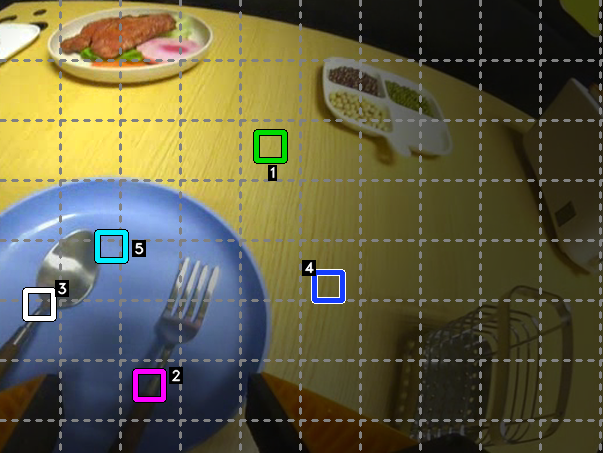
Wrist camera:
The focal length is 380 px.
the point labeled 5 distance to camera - 0.229 meters.
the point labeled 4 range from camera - 0.268 meters.
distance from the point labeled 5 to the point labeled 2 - 0.110 meters.
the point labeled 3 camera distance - 0.189 meters.
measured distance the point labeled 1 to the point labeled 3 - 0.246 meters.
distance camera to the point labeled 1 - 0.342 meters.
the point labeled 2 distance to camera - 0.184 meters.
